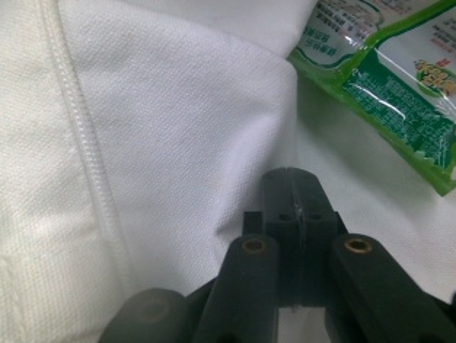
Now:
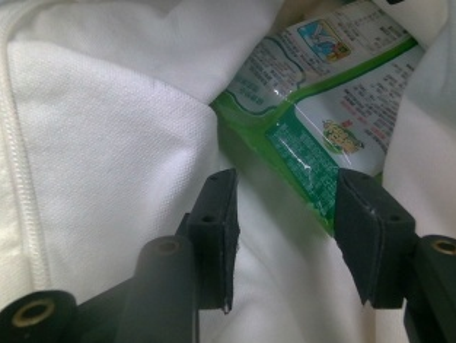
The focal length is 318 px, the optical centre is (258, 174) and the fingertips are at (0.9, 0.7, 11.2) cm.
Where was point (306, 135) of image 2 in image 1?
[394, 80]
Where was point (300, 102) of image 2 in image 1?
[382, 45]
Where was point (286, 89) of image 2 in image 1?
[363, 32]
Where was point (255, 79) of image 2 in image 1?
[325, 27]
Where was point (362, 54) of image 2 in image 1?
out of view
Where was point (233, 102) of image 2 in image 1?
[302, 57]
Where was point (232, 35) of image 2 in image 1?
out of view
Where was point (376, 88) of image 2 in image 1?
out of view
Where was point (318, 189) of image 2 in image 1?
[415, 141]
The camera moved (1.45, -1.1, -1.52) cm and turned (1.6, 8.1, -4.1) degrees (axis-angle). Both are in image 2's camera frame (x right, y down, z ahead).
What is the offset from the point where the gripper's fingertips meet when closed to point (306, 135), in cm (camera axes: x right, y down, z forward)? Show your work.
In image 1: (394, 80)
Lens distortion: small
Corrected for the turn = (394, 80) rotated by (-1.6, -8.1, 4.1) degrees = (348, 102)
Parallax in x = 348 - 306 = 42 px
Pixels from centre = 348 - 258 = 90 px
Depth = (focal length * move right - pixels from centre * move ahead) / parallax = (318 * 1.45 - 90 * (-1.52)) / 42 = (461.1 - (-136.8)) / 42 = 597.9 / 42 = 14.2 cm
Right of the camera = (x - centre x) * depth / focal length = (306 - 258) * 14.2 / 318 = 2.1 cm
Down from the camera = (y - centre y) * depth / focal length = (135 - 174) * 14.2 / 318 = -1.7 cm
Offset = (right, down, depth) - fingertips = (2.1, -1.7, 14.2) - (0.9, 0.7, 11.2) = (1.2, -2.4, 3.0) cm
If I closed now, would that point be between the fingertips? no
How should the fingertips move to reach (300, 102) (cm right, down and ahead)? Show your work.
In image 1: (382, 45)
Lens distortion: small
Corrected for the turn = (382, 45) rotated by (-1.6, -8.1, 4.1) degrees = (340, 68)
Parallax in x = 340 - 300 = 40 px
Pixels from centre = 340 - 258 = 82 px
Depth = (focal length * move right - pixels from centre * move ahead) / parallax = (318 * 1.45 - 82 * (-1.52)) / 40 = (461.1 - (-124.64)) / 40 = 585.74 / 40 = 14.6 cm
Right of the camera = (x - centre x) * depth / focal length = (300 - 258) * 14.6 / 318 = 1.9 cm
Down from the camera = (y - centre y) * depth / focal length = (102 - 174) * 14.6 / 318 = -3.3 cm
Offset = (right, down, depth) - fingertips = (1.9, -3.3, 14.6) - (0.9, 0.7, 11.2) = (1.0, -4.0, 3.4) cm
If I closed now, would that point be between the fingertips? no
